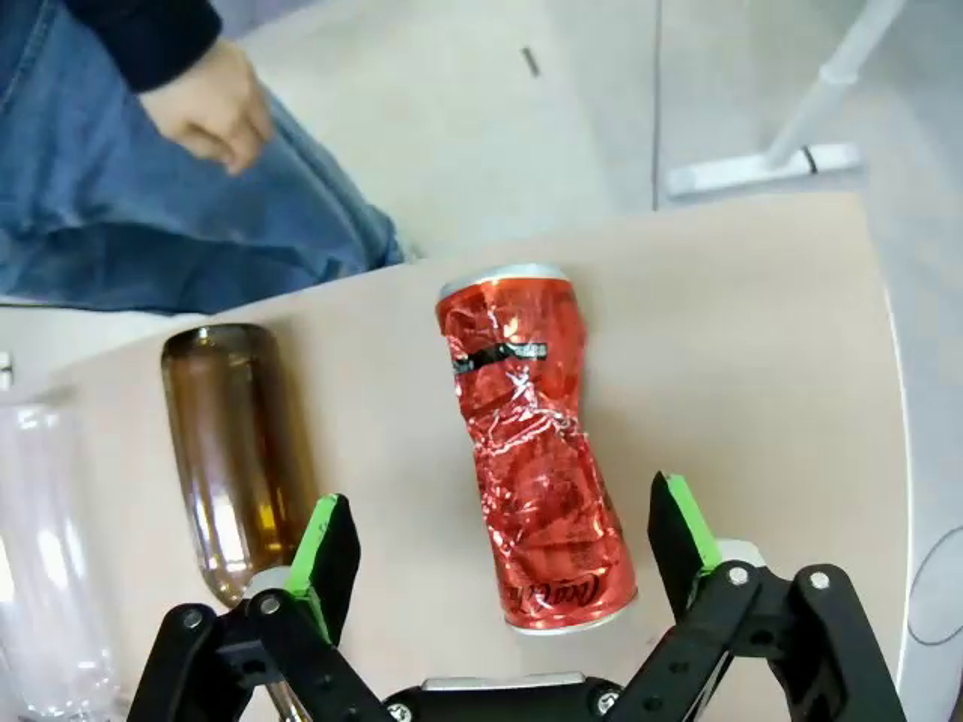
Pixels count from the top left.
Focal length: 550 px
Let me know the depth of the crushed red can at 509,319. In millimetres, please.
Close to 175mm.

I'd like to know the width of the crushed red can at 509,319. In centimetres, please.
That'd be about 3.7cm.

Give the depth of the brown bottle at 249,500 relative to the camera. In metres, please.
Maybe 0.199m.

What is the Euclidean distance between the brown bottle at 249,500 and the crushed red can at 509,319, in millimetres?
approx 123mm

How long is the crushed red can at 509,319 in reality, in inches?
About 4.8in.

